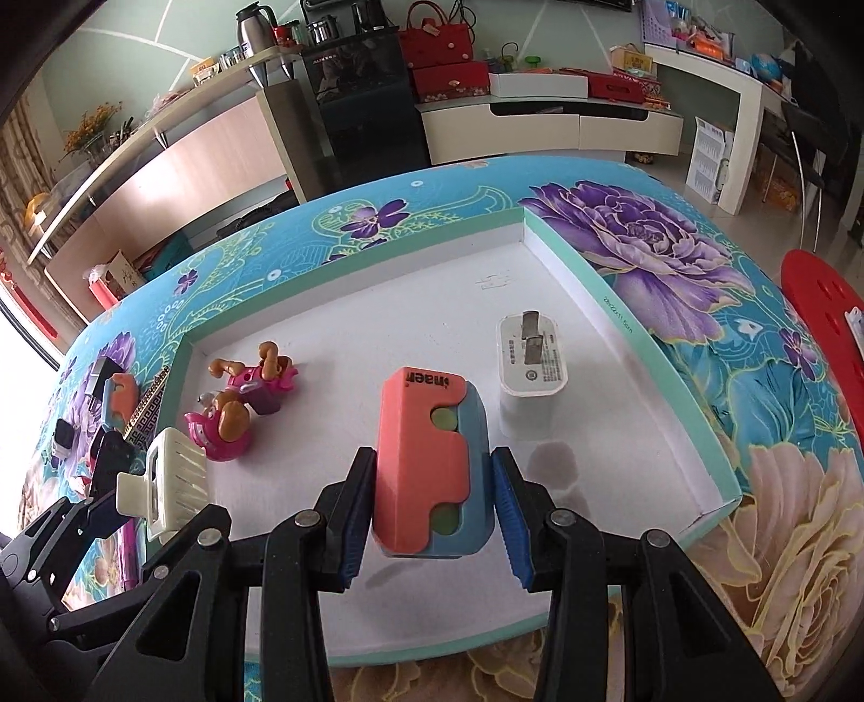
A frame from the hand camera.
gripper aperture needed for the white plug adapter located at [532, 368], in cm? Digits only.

2.7

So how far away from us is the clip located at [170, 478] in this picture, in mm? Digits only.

108

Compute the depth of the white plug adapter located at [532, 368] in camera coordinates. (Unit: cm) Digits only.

12.4

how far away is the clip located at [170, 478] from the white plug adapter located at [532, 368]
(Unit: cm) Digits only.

16.3

